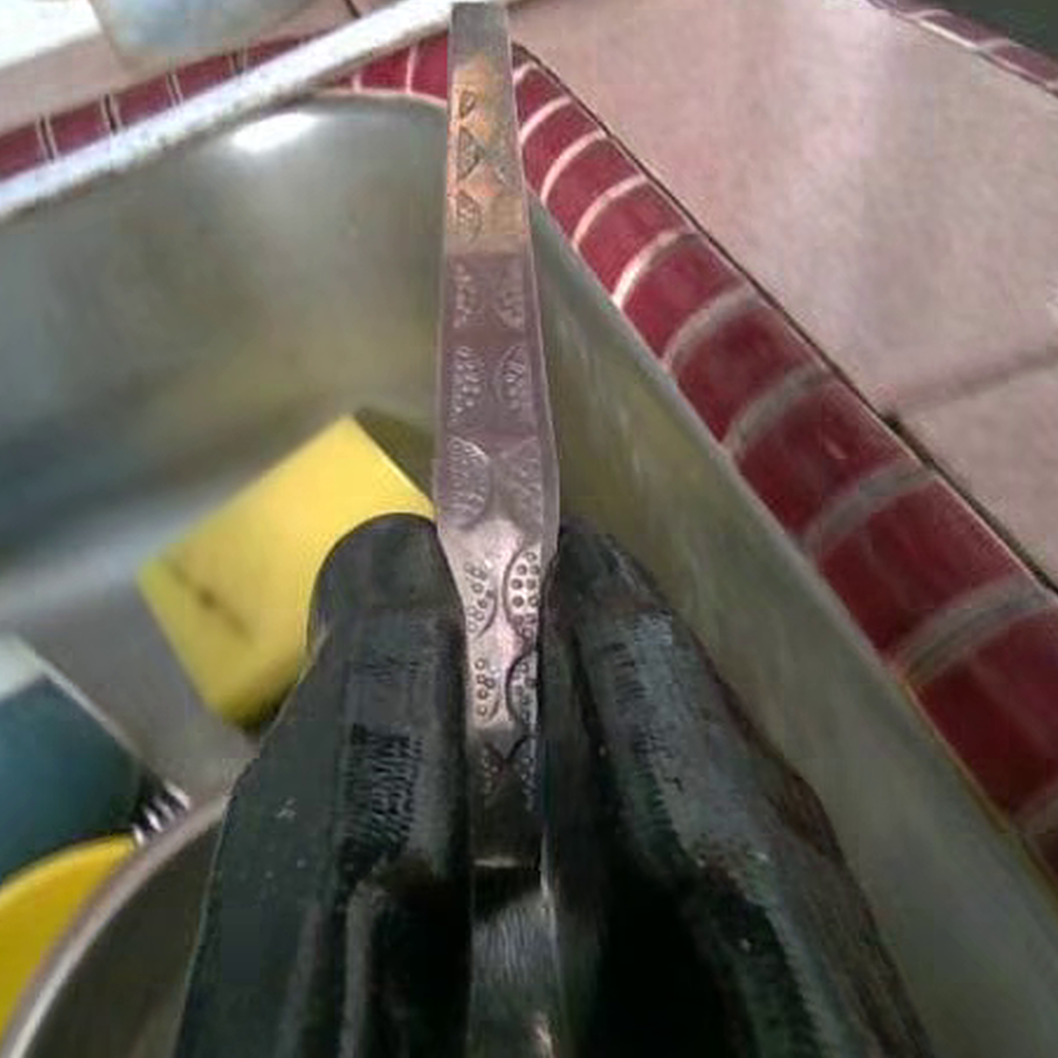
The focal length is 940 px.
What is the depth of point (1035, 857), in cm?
8.4
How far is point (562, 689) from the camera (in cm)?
7.3
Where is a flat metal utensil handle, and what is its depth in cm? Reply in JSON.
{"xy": [483, 333], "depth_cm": 10.6}
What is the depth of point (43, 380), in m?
0.288
